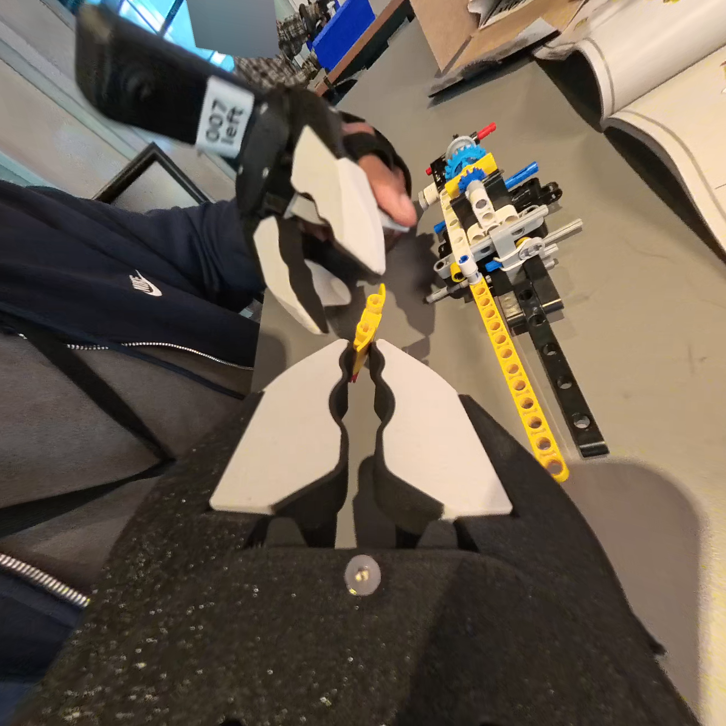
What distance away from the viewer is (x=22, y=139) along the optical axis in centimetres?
204.5

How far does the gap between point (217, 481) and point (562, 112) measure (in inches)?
11.58

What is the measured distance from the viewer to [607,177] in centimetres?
16.5

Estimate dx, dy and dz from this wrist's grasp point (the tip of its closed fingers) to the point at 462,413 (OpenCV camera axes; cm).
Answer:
(2.9, 2.3, -5.5)

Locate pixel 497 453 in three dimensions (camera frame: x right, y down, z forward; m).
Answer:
(0.034, 0.023, 0.077)

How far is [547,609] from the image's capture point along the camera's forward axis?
0.153ft

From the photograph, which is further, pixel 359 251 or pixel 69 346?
pixel 69 346

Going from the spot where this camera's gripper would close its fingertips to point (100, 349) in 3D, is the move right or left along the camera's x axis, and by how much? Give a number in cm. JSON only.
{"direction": "left", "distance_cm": 20.7}

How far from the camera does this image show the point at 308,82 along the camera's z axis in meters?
1.62

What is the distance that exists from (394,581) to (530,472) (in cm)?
4.3

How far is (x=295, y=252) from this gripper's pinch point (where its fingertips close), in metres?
0.08

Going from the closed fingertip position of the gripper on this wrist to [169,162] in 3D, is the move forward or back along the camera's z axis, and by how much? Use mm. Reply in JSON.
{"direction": "forward", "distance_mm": 539}

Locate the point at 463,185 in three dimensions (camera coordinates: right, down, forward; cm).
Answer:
(4.9, -8.7, 14.9)

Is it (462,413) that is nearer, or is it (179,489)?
(179,489)

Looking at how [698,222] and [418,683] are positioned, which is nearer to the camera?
[418,683]

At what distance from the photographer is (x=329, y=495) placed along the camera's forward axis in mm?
71

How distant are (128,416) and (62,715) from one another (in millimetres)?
236

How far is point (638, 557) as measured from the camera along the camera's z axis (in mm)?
97

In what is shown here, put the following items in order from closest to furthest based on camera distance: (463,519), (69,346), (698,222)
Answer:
(463,519) < (698,222) < (69,346)

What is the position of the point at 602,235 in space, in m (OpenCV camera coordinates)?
(0.120, -0.063, 0.152)

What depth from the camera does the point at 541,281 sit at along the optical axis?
145mm

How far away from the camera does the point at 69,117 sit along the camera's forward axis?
7.940 ft

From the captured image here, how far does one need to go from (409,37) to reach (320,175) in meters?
0.59

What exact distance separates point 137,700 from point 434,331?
0.18 metres

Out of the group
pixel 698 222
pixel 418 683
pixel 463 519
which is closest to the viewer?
pixel 418 683

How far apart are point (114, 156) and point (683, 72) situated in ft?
12.37

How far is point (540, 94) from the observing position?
23.1 cm
